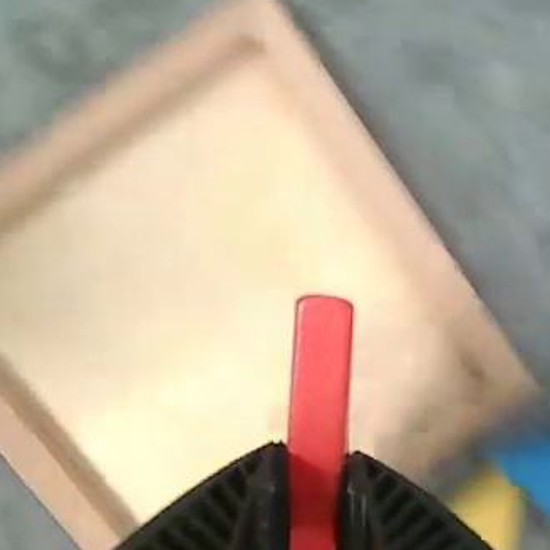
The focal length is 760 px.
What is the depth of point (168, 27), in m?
0.197
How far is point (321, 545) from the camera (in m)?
0.124
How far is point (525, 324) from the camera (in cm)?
21.5
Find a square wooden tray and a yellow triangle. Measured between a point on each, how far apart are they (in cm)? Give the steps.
Square wooden tray: at (99, 294), depth ≈ 19.9 cm
Yellow triangle: at (487, 503), depth ≈ 21.1 cm
Offset across the image ≈ 11.8 cm
Depth offset = 21.1 - 19.9 = 1.2 cm
Distance = √(offset across the image² + depth offset²) = √(11.8² + 1.2²) = 11.9 cm
